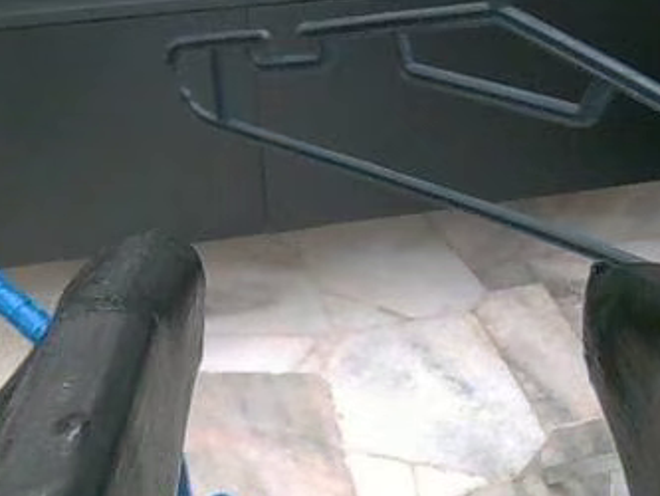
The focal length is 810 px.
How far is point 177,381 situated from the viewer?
0.285 ft

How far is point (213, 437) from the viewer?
1.085 m

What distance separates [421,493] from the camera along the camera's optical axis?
101.6 centimetres

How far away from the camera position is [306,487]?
102.6 cm

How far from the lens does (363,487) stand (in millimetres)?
1024

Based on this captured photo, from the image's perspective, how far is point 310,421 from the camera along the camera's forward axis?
1.103m

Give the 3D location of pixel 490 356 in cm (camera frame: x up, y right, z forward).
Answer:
(-15.6, 23.6, 119.2)

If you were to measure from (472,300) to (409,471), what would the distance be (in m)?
0.340

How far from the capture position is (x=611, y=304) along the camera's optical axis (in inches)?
3.78

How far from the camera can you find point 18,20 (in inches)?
33.36

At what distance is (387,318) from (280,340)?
0.170 meters

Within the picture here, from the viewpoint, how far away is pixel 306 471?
1044 millimetres

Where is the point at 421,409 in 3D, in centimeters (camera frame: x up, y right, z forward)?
(-21.9, 12.6, 111.8)

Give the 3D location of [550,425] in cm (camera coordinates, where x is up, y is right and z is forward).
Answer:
(-23.6, 29.5, 109.3)

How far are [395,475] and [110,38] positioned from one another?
63.2 centimetres

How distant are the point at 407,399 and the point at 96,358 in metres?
1.087

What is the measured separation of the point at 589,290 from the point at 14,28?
86.9 cm
